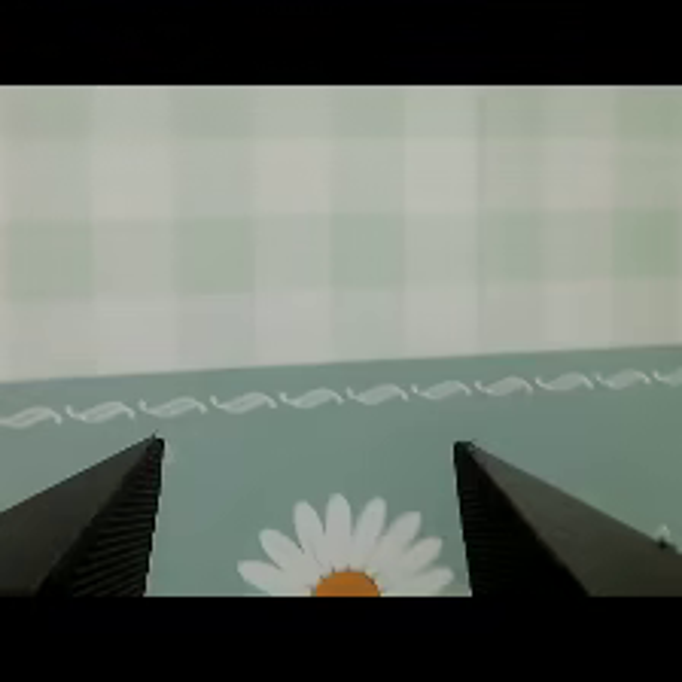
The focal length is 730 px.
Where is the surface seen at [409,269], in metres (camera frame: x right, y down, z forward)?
(0.047, -0.043, 0.376)

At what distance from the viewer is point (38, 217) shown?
1.126 ft

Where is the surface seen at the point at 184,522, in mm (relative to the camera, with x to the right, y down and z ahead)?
(-66, 84, 361)

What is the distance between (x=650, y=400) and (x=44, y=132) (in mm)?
343

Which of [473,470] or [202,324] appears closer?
[473,470]

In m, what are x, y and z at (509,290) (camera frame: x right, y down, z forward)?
(0.101, -0.033, 0.387)

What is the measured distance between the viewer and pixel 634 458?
0.404 m

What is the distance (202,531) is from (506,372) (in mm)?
178

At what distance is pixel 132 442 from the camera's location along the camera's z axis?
13.93 inches

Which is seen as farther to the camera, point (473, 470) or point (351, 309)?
point (351, 309)

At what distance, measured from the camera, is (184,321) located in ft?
1.173

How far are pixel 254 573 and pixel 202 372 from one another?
10.5cm

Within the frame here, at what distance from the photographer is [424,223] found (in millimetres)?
376

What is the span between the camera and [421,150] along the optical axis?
37.3 cm

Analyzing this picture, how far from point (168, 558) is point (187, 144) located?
203 millimetres

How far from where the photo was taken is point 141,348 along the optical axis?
355 mm

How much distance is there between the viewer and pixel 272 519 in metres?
0.369

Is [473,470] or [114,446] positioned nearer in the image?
[473,470]

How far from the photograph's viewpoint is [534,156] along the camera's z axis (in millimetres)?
385

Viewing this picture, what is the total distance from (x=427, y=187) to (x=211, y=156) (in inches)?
4.34

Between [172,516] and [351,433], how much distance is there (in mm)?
98
